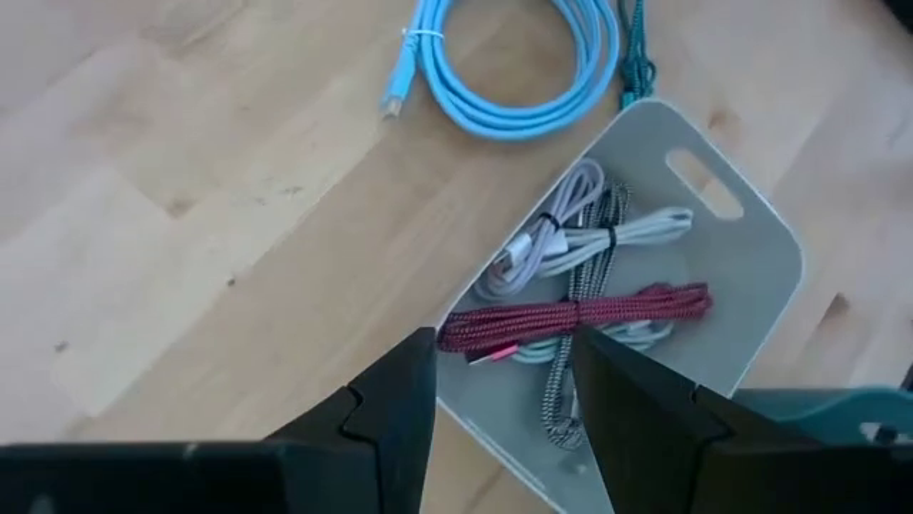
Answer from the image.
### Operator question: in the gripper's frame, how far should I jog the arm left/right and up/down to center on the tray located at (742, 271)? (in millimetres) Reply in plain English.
You'd move 166 mm right and 49 mm down.

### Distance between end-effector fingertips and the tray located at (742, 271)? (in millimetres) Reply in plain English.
Looks like 244 mm.

